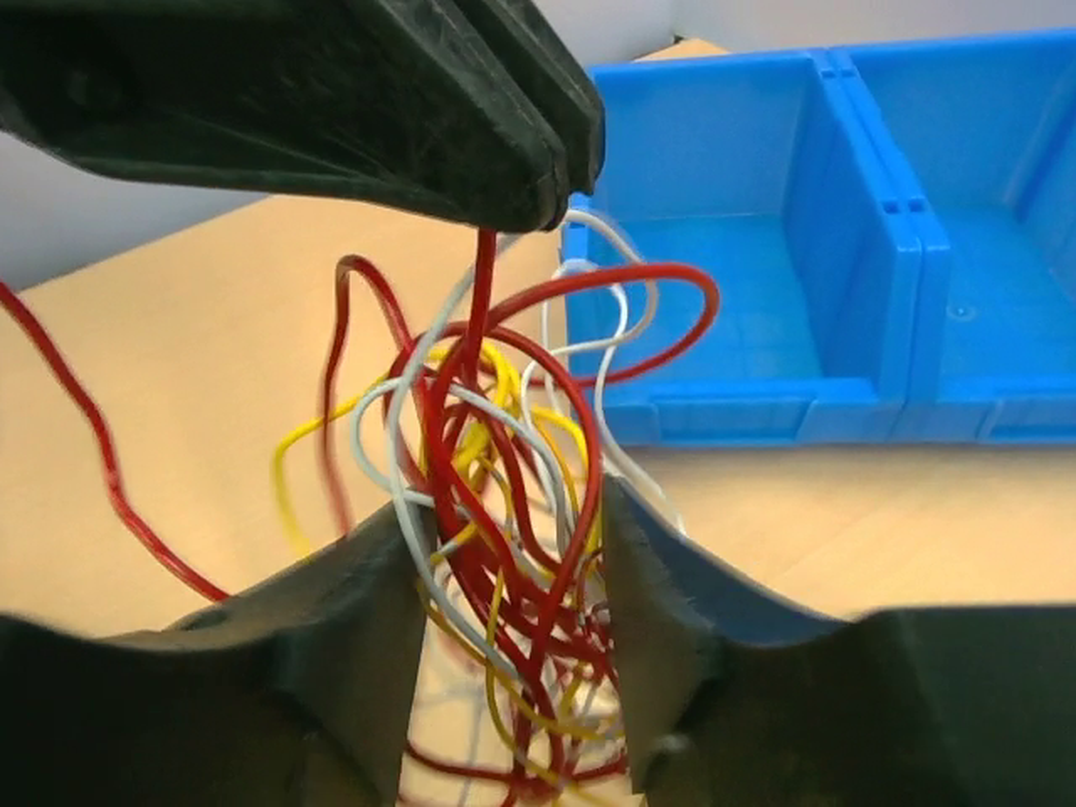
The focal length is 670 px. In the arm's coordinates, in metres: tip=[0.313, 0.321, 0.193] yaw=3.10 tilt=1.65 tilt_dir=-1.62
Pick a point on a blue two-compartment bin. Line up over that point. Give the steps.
Blue two-compartment bin: pixel (871, 200)
Where the gripper would land: (565, 742)
Offset right in the picture ≈ 0.154 m
Offset up in the picture ≈ 0.190 m
Picture right, in the arm's axes = (cos(yaw), sin(yaw)) = (cos(3.10), sin(3.10)) = (-0.999, 0.042)
Picture up, in the arm's axes = (-sin(yaw), cos(yaw)) = (-0.042, -0.999)
Move = offset right × picture right + offset up × picture up = 0.154 × (-0.999, 0.042) + 0.190 × (-0.042, -0.999) = (-0.162, -0.183) m
Goal = tip + move = (0.313, 0.321) + (-0.162, -0.183) = (0.151, 0.138) m
Distance to move = √((-0.162)² + (-0.183)²) = 0.244 m
Already lined up (within 0.02 m)? 0.244 ≥ 0.02, so no
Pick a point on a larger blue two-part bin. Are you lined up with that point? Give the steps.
Larger blue two-part bin: pixel (745, 175)
Where the gripper would land: (565, 742)
Offset right in the picture ≈ 0.137 m
Offset up in the picture ≈ 0.339 m
Picture right, in the arm's axes = (cos(yaw), sin(yaw)) = (cos(3.10), sin(3.10)) = (-0.999, 0.042)
Picture up, in the arm's axes = (-sin(yaw), cos(yaw)) = (-0.042, -0.999)
Move = offset right × picture right + offset up × picture up = 0.137 × (-0.999, 0.042) + 0.339 × (-0.042, -0.999) = (-0.151, -0.333) m
Goal = tip + move = (0.313, 0.321) + (-0.151, -0.333) = (0.162, -0.012) m
Distance to move = √((-0.151)² + (-0.333)²) = 0.366 m
Lined up (within 0.02 m)? 0.366 ≥ 0.02, so no
